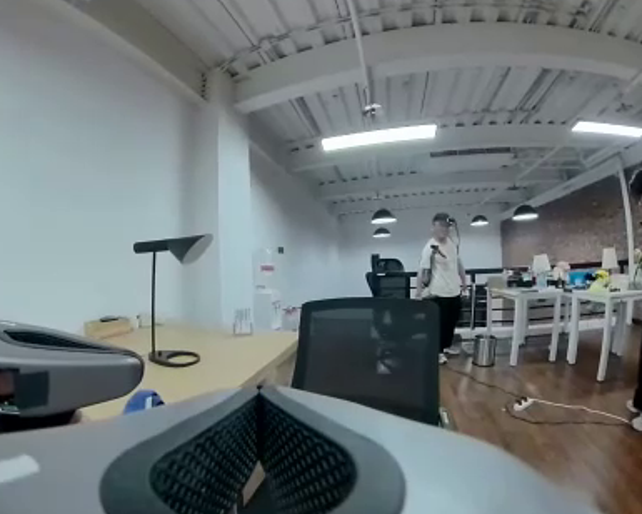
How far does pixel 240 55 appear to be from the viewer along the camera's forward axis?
1890 millimetres

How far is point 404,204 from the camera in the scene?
5.53 m

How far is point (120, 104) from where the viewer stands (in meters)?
1.19

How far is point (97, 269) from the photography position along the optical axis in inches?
42.02

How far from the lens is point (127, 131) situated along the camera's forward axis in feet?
4.17

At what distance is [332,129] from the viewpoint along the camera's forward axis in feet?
11.94

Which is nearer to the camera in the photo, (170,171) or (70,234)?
(70,234)

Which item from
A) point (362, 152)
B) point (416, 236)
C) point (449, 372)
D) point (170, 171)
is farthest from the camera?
point (416, 236)

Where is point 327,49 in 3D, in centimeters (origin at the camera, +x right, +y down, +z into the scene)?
(13.9, -183.4, 191.1)

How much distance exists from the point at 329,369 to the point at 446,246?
248.4cm

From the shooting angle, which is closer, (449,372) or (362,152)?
(449,372)

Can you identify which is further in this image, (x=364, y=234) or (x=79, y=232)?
(x=364, y=234)

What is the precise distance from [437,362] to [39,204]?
6.000ft

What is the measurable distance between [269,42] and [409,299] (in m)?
2.33

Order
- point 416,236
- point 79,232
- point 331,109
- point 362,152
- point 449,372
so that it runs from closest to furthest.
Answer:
point 79,232
point 449,372
point 331,109
point 362,152
point 416,236

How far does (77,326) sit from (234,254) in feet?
4.34

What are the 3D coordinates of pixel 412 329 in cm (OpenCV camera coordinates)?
(31.1, 23.7, 82.4)

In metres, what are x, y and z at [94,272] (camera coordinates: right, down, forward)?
(-1.254, 0.081, 1.046)

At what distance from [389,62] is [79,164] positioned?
236.1 centimetres

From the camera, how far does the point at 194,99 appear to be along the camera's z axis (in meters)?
1.88

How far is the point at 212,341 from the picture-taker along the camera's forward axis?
109.9cm

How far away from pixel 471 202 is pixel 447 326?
11.441ft

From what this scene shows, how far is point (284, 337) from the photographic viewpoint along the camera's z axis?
120.5 cm
